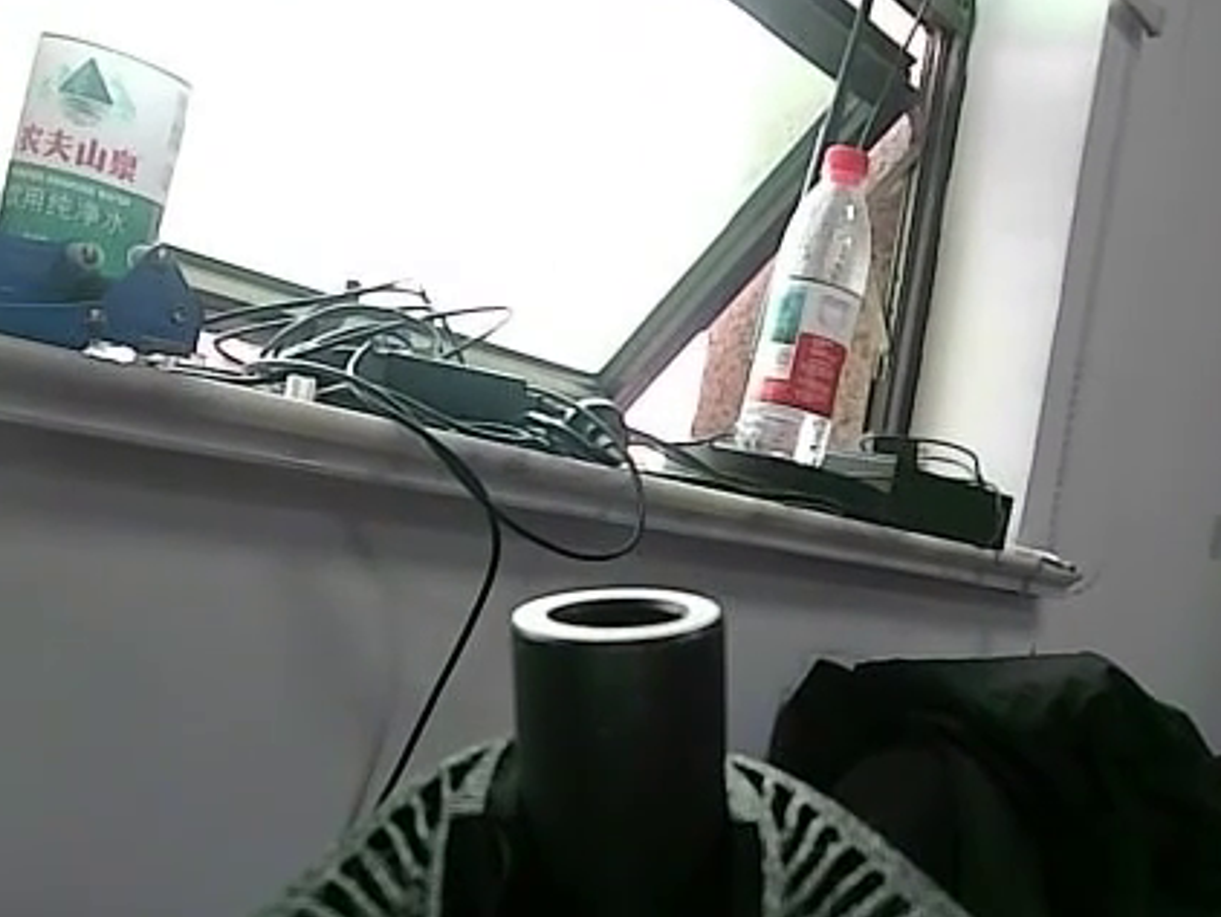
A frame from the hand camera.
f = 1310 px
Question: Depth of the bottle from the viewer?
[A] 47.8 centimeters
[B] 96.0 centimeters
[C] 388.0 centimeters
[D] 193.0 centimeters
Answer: B

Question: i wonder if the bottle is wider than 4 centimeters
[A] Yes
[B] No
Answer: A

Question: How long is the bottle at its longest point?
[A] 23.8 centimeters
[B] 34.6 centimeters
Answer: A

